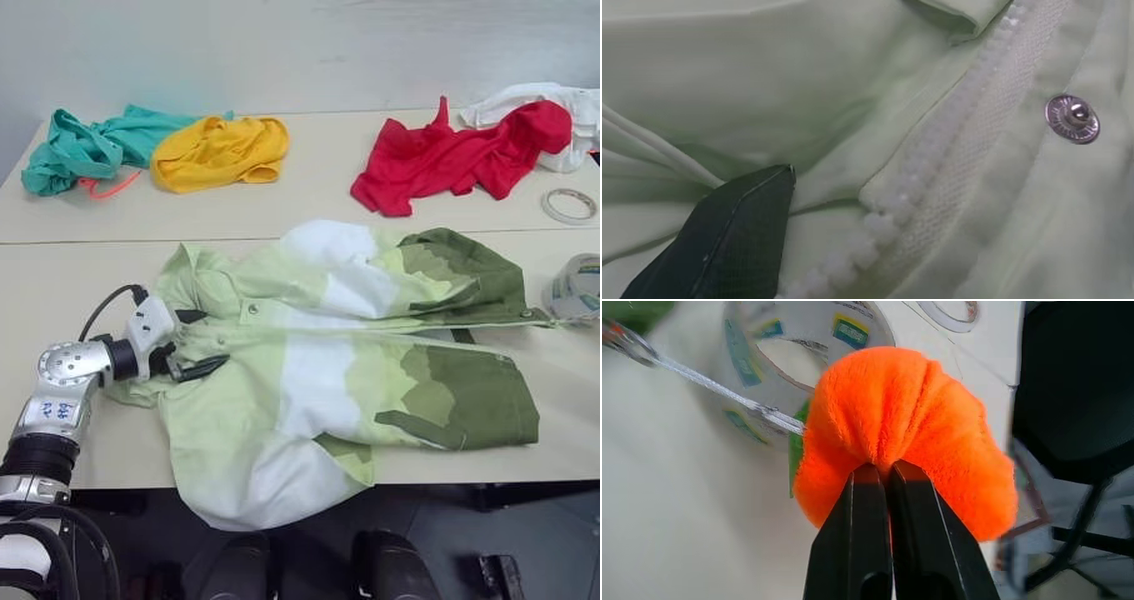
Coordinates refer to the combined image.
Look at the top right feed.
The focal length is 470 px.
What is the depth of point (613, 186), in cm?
8.4
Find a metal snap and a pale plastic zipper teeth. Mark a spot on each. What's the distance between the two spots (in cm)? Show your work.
Metal snap: at (1075, 117), depth ≈ 8.1 cm
Pale plastic zipper teeth: at (933, 143), depth ≈ 7.7 cm
Gap across the image ≈ 2.5 cm
Depth gap = 8.1 − 7.7 = 0.4 cm
Straight-line distance = √(gap across the image² + depth gap²) = √(2.5² + 0.4²) = 2.5 cm
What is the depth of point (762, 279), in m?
0.077
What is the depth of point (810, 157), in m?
0.094
